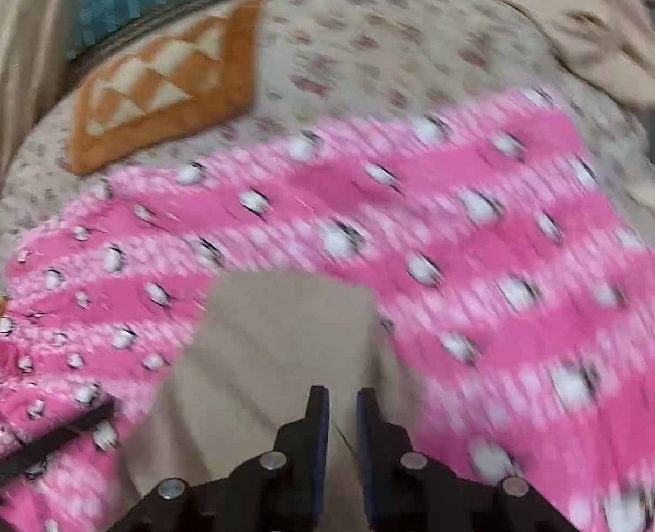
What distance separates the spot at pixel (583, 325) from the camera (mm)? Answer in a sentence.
From the lens, the spot at pixel (583, 325) is about 257 mm away.
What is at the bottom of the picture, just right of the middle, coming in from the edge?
A black gripper finger
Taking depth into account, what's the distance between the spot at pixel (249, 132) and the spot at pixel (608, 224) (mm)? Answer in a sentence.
The distance from the spot at pixel (249, 132) to the spot at pixel (608, 224) is 529 mm.
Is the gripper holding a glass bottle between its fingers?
No, it isn't
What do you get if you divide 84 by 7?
12
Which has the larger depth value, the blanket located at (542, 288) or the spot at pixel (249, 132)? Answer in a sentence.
Between the blanket located at (542, 288) and the spot at pixel (249, 132), the more distant from the lens is the spot at pixel (249, 132).
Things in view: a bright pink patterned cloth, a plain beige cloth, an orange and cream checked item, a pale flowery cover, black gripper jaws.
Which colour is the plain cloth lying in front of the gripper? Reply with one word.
Beige
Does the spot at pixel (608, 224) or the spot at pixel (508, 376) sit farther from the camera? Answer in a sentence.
Between the spot at pixel (608, 224) and the spot at pixel (508, 376), the one lying at greater depth is the spot at pixel (608, 224).
